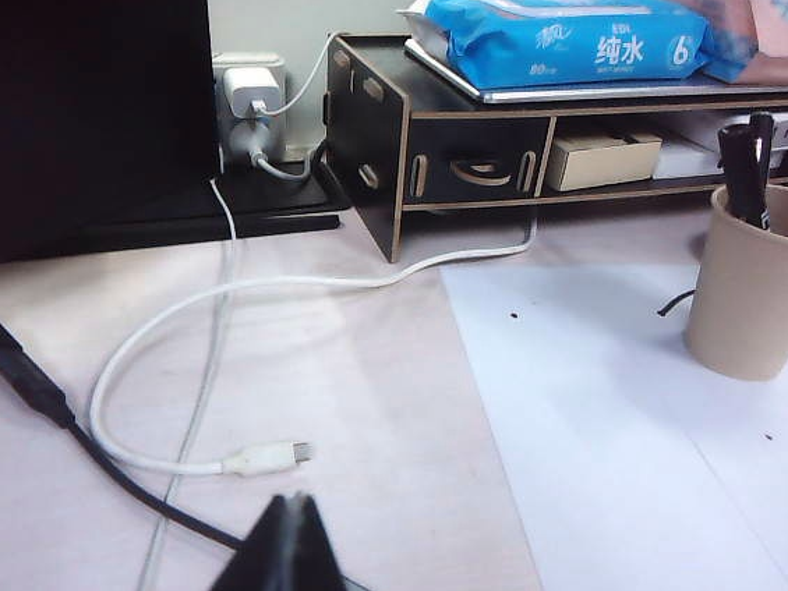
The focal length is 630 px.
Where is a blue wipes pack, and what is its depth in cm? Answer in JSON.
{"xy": [511, 38], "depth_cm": 40.1}
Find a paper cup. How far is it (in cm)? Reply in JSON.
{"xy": [738, 335], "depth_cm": 34.8}
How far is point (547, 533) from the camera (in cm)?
26.7
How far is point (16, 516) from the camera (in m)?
0.263
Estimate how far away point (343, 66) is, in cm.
50.8
